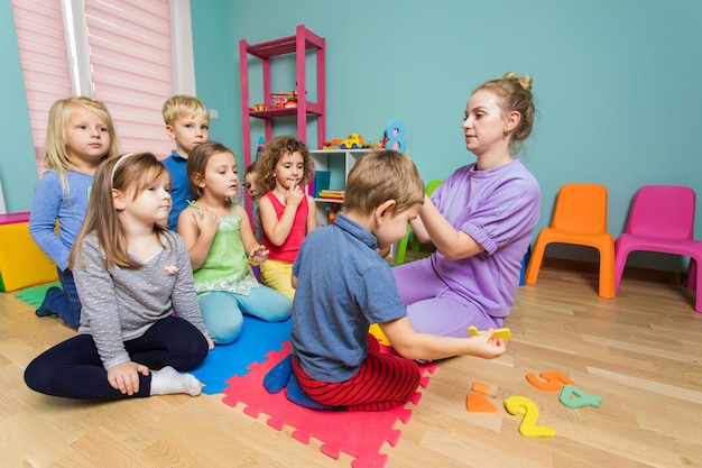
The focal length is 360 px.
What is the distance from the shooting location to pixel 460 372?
1.21m

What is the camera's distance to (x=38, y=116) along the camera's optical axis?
8.13 feet

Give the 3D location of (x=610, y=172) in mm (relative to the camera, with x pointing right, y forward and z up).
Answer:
(1700, 2344, 404)

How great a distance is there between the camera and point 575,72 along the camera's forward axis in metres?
2.34

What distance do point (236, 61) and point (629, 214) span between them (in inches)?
143

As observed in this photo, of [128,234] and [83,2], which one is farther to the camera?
[83,2]

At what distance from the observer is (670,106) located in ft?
7.11

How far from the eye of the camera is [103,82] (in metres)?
2.81

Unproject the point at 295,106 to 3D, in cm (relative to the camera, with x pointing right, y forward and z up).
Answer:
(-48, 308, 110)

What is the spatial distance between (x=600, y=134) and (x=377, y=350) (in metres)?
2.19

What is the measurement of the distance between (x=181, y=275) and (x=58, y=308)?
29.1 inches

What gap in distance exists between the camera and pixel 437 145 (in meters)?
2.83

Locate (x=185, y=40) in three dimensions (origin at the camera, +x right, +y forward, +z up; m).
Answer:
(-1.53, 3.32, 1.79)

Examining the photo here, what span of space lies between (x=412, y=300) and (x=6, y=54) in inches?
110

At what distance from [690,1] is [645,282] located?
1.65m

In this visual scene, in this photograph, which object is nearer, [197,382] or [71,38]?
[197,382]

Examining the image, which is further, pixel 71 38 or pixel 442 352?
pixel 71 38

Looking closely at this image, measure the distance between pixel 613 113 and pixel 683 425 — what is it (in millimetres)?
1987

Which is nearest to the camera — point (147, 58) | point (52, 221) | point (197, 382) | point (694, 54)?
point (197, 382)

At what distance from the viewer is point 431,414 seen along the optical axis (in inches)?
39.3

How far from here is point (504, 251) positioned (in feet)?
4.22

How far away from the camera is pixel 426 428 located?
946mm

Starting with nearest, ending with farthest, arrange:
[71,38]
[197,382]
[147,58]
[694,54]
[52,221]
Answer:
[197,382], [52,221], [694,54], [71,38], [147,58]
